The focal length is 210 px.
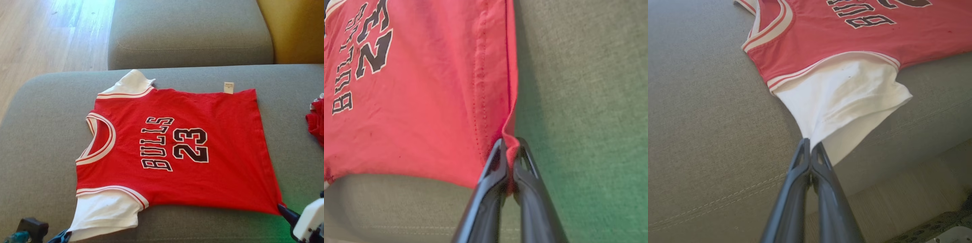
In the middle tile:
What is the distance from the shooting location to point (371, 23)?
0.859ft

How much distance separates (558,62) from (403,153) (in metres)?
0.142

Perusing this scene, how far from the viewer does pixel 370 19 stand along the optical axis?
265 millimetres

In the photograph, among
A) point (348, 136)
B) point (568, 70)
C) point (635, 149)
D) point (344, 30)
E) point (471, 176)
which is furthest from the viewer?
point (344, 30)

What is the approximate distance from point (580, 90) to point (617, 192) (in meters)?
0.055

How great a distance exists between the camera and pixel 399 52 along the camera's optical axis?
8.28 inches

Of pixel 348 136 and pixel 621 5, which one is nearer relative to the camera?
pixel 621 5

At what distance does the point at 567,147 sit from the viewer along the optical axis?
111mm

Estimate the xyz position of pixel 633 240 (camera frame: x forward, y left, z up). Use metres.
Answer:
(0.092, -0.071, -0.058)

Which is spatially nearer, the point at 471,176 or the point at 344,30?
the point at 471,176

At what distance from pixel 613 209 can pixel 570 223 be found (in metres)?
0.024

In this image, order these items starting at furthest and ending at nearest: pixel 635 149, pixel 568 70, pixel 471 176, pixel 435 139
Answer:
pixel 435 139 > pixel 471 176 > pixel 568 70 > pixel 635 149

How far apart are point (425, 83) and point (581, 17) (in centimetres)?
12.5

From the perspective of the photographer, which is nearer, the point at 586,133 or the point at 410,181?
the point at 586,133

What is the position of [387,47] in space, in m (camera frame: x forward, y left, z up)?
(0.225, 0.100, 0.075)

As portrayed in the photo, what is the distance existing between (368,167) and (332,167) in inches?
2.98

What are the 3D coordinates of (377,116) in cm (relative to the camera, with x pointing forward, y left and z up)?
(21.5, 10.5, 0.4)

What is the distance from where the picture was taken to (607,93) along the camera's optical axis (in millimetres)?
100

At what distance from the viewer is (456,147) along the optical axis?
15.1cm

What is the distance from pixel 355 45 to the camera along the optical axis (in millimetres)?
281

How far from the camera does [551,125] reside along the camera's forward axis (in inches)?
4.61

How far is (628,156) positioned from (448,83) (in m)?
0.125

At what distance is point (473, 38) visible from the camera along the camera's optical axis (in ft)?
0.473
